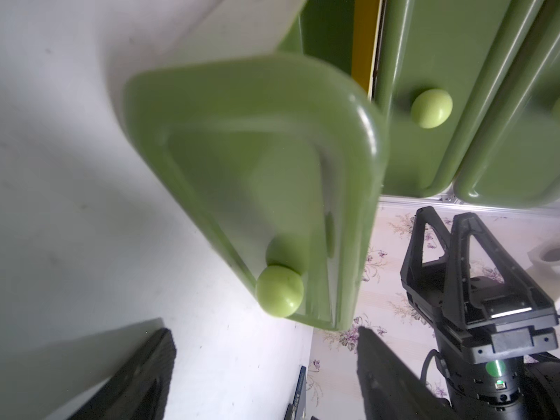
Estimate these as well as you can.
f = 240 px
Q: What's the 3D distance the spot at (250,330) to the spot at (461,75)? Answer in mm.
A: Best guess: 218 mm.
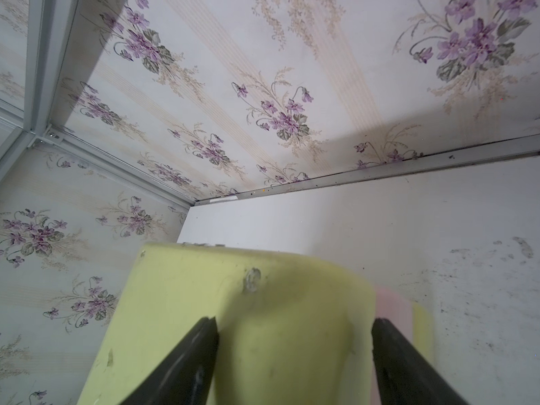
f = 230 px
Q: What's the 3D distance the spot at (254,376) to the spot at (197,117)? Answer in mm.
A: Best guess: 401 mm.
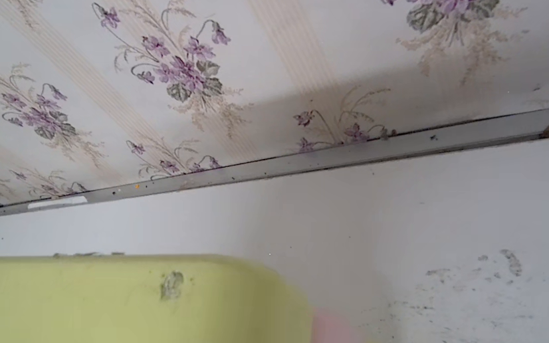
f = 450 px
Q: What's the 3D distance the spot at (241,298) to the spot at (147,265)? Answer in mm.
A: Best guess: 43 mm.
